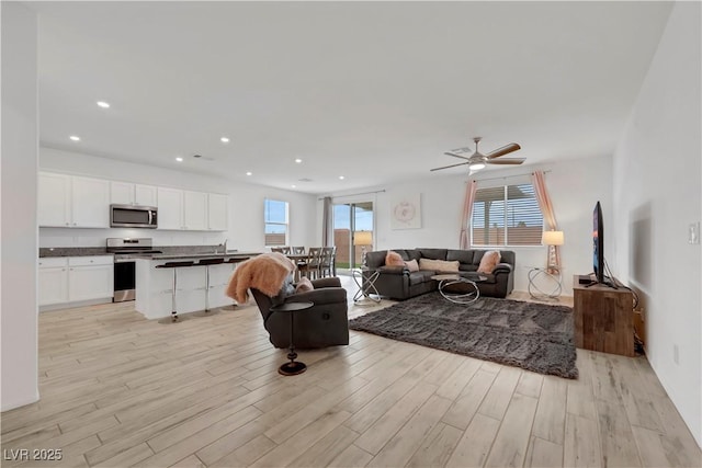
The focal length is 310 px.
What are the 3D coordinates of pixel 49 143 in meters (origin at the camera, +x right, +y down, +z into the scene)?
(-4.80, -1.45, 4.90)

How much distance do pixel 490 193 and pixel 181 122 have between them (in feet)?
20.5

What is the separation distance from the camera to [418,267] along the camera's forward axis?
271 inches

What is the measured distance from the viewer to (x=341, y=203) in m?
9.84

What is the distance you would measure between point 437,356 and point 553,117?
334 centimetres

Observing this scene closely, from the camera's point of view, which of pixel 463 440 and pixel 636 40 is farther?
pixel 636 40

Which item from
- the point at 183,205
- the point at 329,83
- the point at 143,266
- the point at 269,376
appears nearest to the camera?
the point at 269,376

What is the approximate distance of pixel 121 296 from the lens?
5672 millimetres

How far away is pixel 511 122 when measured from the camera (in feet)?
13.3

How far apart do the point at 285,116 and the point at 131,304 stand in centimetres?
447

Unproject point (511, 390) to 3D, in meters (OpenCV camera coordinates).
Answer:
(1.21, 1.18, 2.32)

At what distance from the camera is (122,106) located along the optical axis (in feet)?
11.7

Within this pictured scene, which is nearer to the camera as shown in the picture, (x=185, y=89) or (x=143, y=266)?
(x=185, y=89)

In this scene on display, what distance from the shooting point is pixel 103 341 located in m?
3.52

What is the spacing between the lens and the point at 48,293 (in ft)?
16.0

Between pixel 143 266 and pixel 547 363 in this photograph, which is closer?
pixel 547 363

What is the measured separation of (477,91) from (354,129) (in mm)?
1706

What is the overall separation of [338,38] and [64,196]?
5.62m

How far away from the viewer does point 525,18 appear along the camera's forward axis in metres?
2.16

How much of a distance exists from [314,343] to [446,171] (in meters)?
5.28

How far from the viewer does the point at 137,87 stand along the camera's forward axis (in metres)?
3.12

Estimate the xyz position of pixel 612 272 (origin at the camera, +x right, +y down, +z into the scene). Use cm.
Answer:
(474, 70, 558)

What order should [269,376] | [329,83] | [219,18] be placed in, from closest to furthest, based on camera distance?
[219,18] < [269,376] < [329,83]
